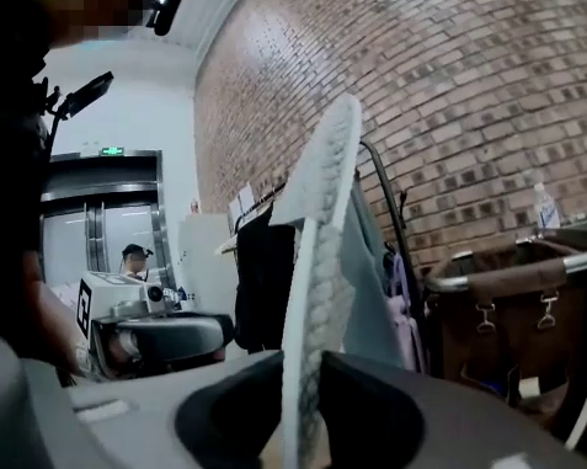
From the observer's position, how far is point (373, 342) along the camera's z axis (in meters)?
0.33

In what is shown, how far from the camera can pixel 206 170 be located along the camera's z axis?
2.40 metres

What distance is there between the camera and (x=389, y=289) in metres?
0.50

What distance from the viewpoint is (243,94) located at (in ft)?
5.31

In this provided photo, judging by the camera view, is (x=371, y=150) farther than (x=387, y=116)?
No

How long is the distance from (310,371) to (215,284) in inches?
70.23

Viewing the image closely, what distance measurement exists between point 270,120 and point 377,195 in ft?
3.35

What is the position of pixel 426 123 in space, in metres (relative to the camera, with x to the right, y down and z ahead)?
(0.506, -0.452, 0.587)

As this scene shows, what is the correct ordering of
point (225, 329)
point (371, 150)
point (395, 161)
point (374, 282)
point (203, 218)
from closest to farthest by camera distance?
point (225, 329) → point (374, 282) → point (371, 150) → point (395, 161) → point (203, 218)

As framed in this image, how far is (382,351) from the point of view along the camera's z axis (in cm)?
31.0

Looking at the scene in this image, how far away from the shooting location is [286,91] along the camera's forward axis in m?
1.17

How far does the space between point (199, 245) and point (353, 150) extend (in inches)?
71.86

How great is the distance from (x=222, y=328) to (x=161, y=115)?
3.92 meters

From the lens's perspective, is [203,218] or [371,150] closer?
[371,150]

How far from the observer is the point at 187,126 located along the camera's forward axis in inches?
112.24

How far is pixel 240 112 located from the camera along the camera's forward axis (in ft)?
5.40

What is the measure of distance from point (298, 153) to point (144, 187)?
244.1cm

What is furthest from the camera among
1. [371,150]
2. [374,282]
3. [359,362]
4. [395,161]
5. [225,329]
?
[395,161]

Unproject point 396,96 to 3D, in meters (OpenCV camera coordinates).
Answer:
(0.429, -0.611, 0.657)

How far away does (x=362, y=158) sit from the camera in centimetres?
81.1

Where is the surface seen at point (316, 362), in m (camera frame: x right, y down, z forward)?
(0.012, 0.067, 0.084)

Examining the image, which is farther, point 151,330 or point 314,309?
point 151,330

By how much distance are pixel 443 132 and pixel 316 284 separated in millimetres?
823
